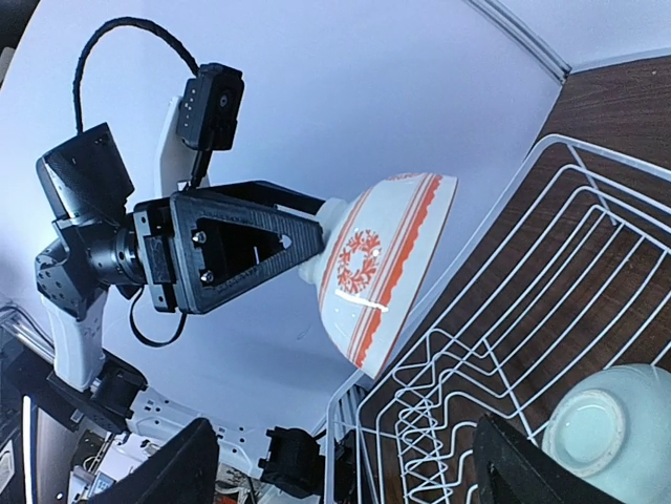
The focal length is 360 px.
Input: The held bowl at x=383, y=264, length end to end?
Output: 84mm.
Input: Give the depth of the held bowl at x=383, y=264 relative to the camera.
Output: 139mm.
